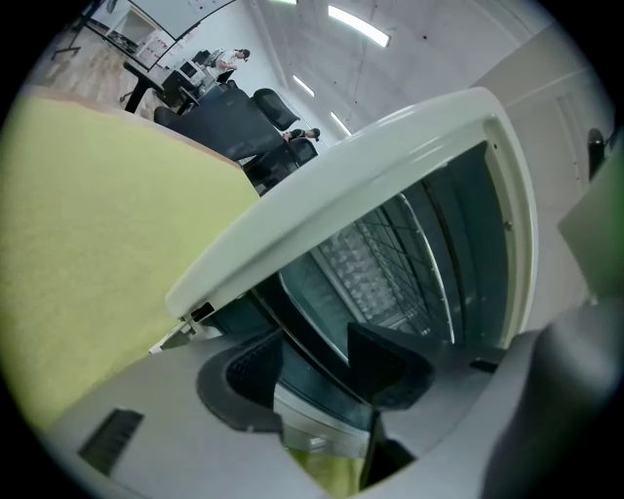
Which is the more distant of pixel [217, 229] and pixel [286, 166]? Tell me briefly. Looks like pixel [286, 166].
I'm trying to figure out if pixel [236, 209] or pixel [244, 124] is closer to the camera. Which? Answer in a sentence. The closer one is pixel [236, 209].
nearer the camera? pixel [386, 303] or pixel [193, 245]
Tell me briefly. Closer: pixel [193, 245]
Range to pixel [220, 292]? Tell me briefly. Somewhere near 6.7 cm.
